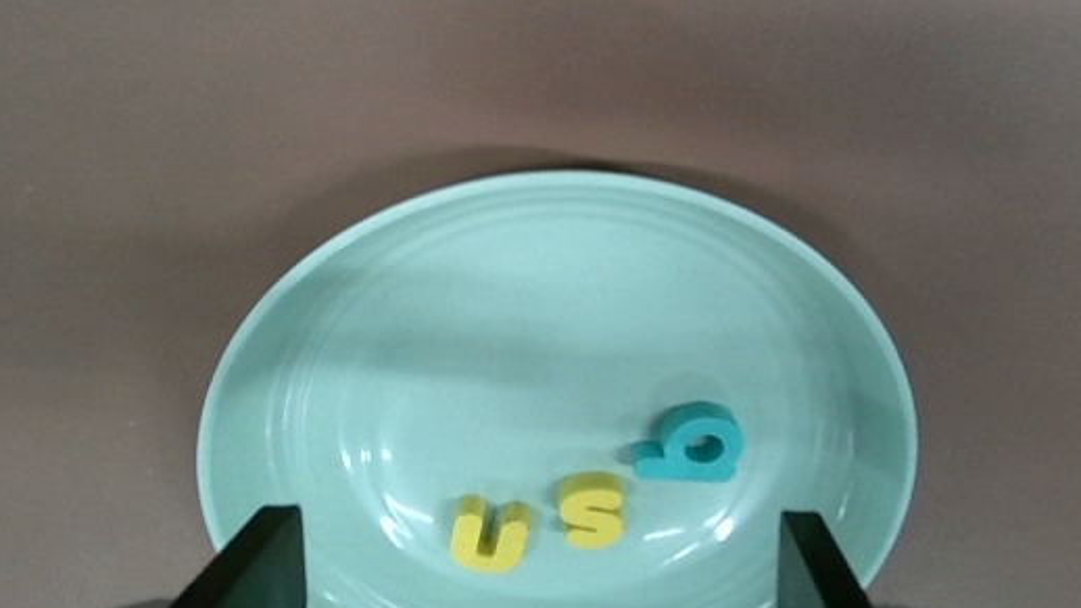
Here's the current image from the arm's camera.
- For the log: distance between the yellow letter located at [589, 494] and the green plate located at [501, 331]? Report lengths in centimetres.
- 5.9 cm
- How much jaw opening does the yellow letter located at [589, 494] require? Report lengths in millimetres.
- 19 mm
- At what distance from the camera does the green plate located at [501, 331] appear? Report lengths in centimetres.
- 22.6 cm
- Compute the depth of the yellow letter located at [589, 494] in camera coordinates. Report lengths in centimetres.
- 24.3 cm
